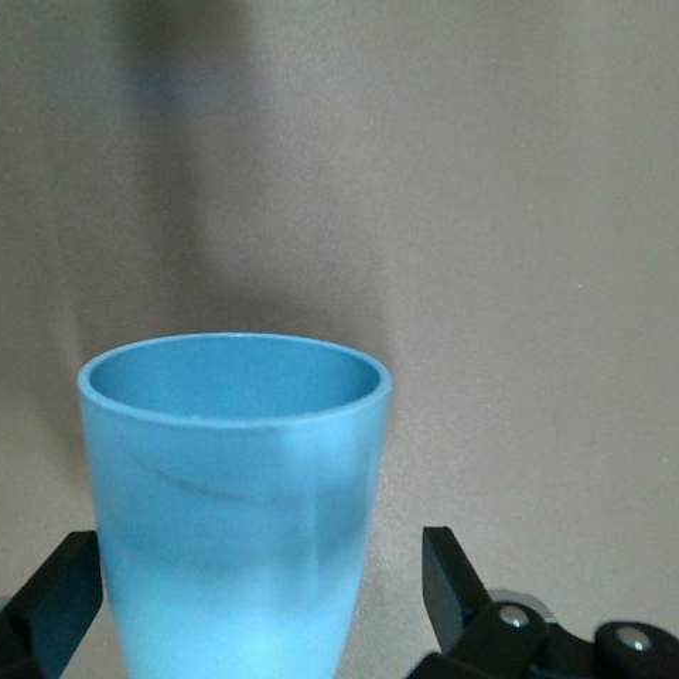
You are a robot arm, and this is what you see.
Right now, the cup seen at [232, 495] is 61 millimeters from the gripper tips.
